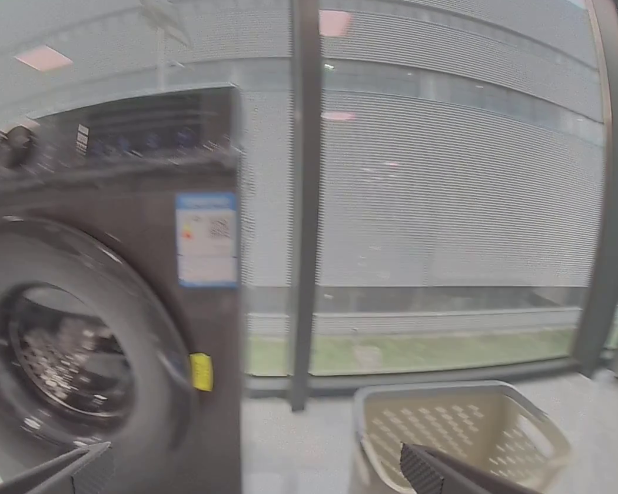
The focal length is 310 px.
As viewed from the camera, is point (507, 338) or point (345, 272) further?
point (507, 338)

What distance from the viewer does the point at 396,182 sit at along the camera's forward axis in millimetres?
986

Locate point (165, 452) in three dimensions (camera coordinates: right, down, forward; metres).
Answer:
(-0.216, 0.321, 0.375)

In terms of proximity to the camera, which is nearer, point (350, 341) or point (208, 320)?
point (208, 320)

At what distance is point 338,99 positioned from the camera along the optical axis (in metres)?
0.910

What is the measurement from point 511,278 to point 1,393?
157.1cm

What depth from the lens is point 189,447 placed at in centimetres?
37.8

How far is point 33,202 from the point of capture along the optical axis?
29.4cm

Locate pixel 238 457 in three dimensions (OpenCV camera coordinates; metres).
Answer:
(-0.099, 0.323, 0.392)

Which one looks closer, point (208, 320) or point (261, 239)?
point (208, 320)

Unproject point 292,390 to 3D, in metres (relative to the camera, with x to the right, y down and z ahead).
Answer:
(-0.043, 0.475, 0.947)

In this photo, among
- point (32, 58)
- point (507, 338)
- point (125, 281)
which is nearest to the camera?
point (125, 281)

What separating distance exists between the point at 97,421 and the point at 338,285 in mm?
795

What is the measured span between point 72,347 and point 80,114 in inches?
13.39

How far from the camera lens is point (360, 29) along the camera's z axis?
88.0 centimetres

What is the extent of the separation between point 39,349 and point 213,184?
393 millimetres

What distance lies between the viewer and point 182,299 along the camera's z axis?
0.346 meters

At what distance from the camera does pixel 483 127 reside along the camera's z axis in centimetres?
100.7

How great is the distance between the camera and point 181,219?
0.331 metres

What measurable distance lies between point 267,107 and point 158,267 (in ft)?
2.546

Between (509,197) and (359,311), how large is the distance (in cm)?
70.9

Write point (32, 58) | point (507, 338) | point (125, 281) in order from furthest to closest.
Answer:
point (507, 338)
point (32, 58)
point (125, 281)

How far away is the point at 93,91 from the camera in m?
0.845
